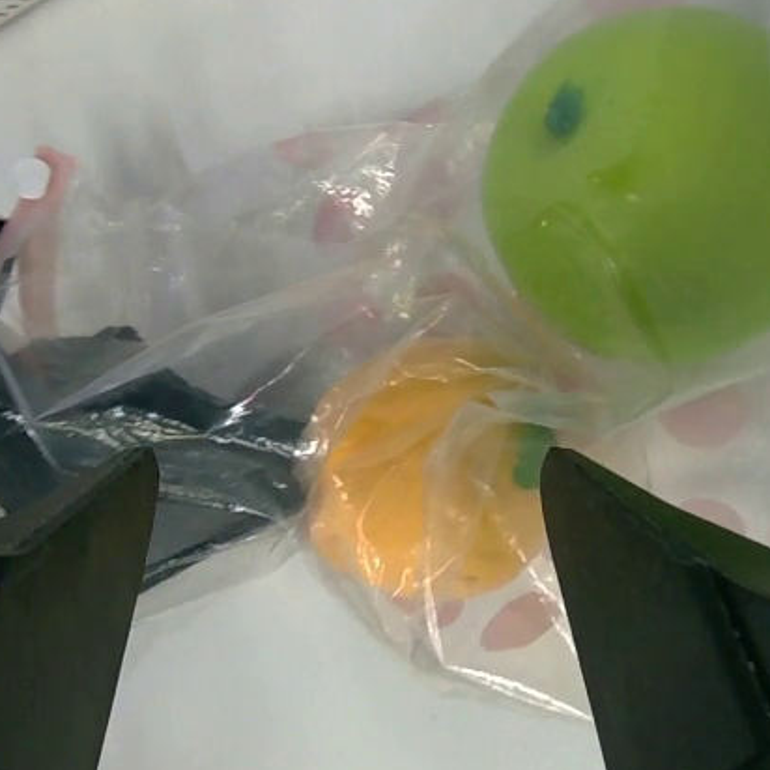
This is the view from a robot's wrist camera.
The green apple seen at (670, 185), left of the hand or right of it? Right
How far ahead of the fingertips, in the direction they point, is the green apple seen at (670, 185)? 6.3 centimetres
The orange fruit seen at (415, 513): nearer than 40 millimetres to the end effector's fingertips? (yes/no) No
